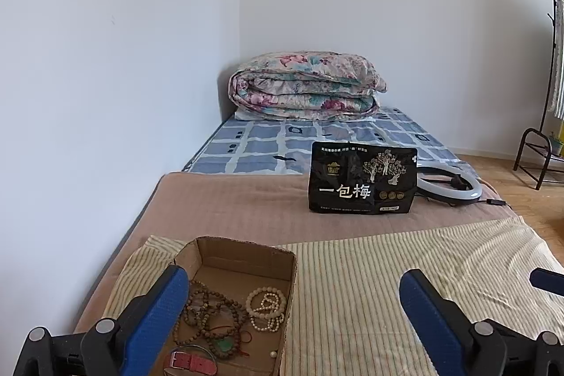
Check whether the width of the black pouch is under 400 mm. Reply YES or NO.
YES
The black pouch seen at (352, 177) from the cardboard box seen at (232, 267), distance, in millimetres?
307 mm
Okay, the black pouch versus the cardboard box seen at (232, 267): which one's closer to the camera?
the cardboard box
